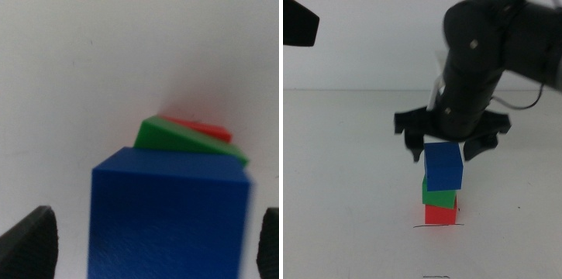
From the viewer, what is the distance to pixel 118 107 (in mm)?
254

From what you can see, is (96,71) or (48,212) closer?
(48,212)

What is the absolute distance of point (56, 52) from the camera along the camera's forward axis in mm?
255

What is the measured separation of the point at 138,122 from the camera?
25.4 centimetres

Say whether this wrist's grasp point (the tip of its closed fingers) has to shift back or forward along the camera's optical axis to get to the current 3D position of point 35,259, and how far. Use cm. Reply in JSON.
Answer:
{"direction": "back", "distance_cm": 1.9}

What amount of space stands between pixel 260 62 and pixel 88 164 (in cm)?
14.2

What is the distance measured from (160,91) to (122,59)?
35mm

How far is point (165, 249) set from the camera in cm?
13.6

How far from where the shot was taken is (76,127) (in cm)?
25.9

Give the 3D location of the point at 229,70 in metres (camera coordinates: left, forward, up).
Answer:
(-0.061, 0.242, 0.048)

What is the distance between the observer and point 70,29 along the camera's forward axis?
0.252 m

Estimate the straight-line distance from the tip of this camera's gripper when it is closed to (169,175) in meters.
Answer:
0.026

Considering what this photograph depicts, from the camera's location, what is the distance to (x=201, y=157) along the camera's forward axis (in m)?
0.177

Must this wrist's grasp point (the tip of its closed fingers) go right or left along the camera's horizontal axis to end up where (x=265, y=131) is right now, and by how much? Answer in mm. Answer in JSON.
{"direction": "right", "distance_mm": 81}

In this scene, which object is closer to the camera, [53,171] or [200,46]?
[200,46]

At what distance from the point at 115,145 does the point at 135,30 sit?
83 millimetres

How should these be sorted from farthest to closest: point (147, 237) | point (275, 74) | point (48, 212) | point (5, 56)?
point (5, 56) > point (275, 74) > point (147, 237) > point (48, 212)

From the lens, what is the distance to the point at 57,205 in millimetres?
268

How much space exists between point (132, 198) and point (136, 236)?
1.5 centimetres

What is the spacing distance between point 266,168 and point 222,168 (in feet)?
0.330

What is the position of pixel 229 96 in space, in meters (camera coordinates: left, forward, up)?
(-0.062, 0.244, 0.030)

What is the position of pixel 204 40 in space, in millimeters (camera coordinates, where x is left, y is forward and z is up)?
(-44, 242, 68)

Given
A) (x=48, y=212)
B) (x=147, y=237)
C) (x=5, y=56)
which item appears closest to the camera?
(x=48, y=212)

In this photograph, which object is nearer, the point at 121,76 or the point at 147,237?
the point at 147,237

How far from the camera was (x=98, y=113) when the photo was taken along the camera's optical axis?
25.6 centimetres

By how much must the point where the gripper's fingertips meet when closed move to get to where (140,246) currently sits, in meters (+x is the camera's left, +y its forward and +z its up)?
(0.005, 0.018, -0.009)

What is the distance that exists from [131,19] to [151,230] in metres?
0.162
